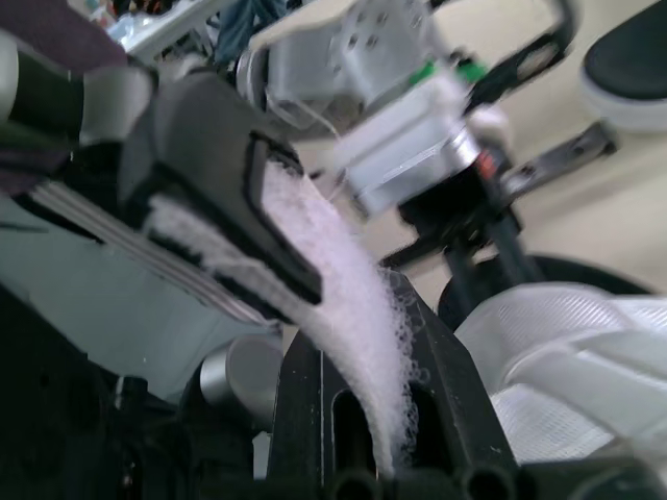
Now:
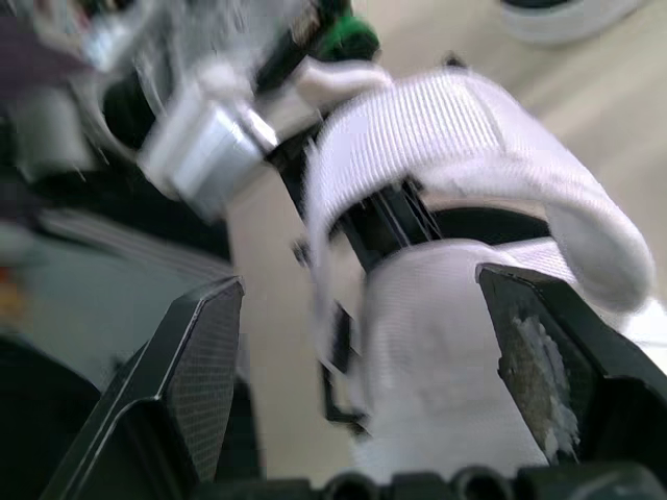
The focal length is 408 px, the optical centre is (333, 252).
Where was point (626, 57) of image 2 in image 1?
out of view
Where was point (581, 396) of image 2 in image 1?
on the gripper
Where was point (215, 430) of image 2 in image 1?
on the gripper
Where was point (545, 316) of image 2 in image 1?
on the gripper
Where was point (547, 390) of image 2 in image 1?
on the gripper
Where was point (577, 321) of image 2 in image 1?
on the gripper
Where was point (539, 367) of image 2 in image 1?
on the gripper
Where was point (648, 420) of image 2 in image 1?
on the gripper
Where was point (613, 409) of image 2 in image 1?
on the gripper
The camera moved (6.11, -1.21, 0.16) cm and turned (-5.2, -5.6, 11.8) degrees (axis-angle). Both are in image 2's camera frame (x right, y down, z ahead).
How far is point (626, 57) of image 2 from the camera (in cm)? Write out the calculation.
In image 1: out of view, so can't triangulate
Depth by eye ≈ 21.3 cm
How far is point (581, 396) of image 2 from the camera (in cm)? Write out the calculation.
In image 1: it moves with the camera, so can't triangulate
Depth by eye ≈ 6.3 cm
